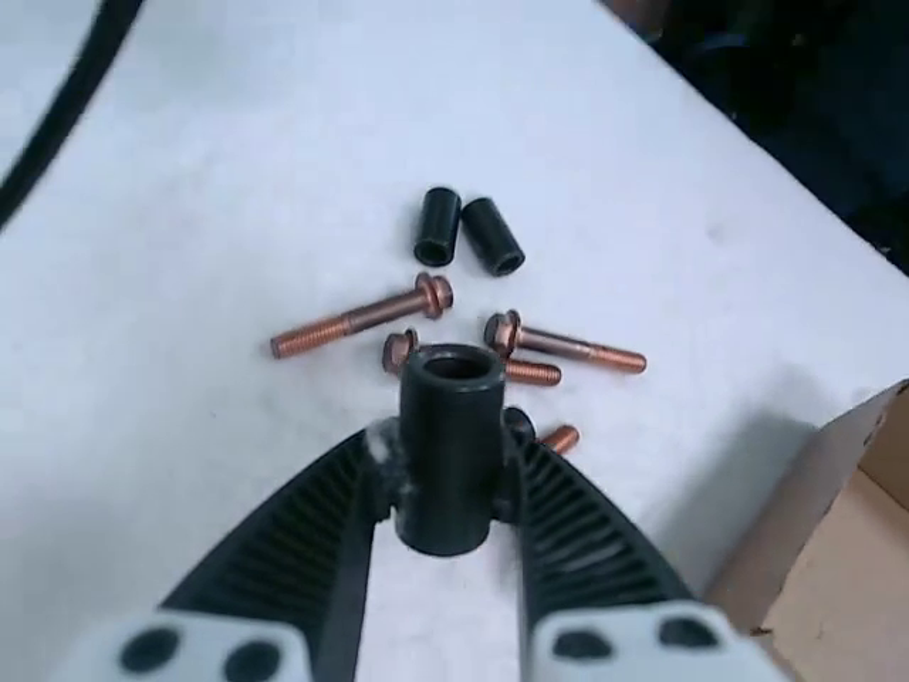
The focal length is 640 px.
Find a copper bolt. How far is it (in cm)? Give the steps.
Position in the image: (431, 297)
Opposite edges: (280, 334), (451, 290)
Span in pixels = √((451 - 280)² + (334 - 290)²) = 177 px
Real span ≈ 7.0 cm
Depth = focal length · real span / span in pixels = 640 · 7.0 / 177 = 25.3 cm
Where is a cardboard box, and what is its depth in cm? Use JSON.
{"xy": [813, 581], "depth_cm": 24.6}
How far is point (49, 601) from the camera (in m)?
0.178
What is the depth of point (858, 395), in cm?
31.8
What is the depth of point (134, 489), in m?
0.202
